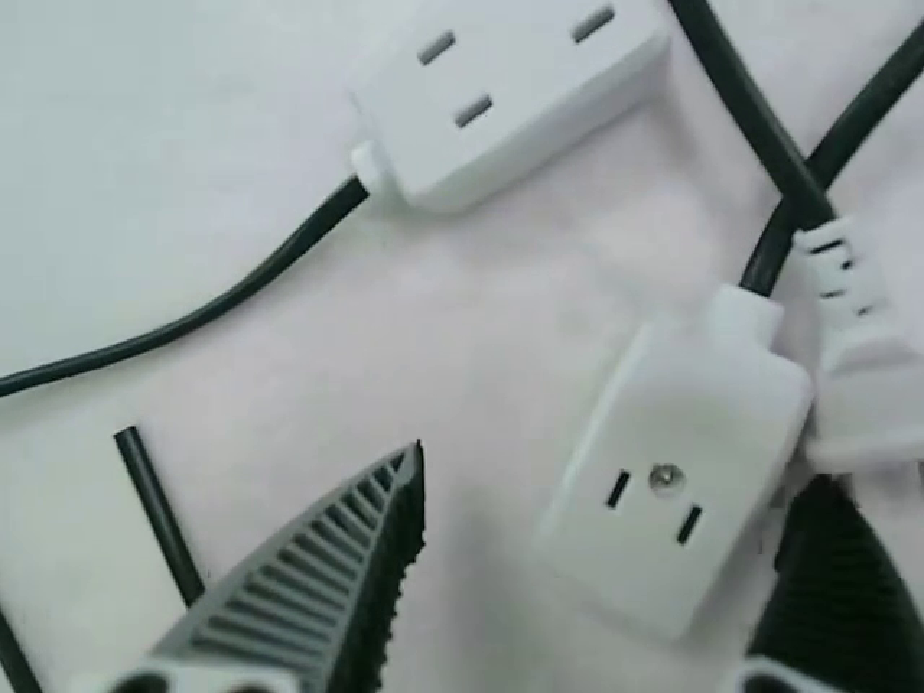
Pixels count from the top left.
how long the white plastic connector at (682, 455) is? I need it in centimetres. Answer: 5.6 centimetres
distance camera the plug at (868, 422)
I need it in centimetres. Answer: 10.3 centimetres
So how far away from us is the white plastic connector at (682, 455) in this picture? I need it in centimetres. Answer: 10.4 centimetres
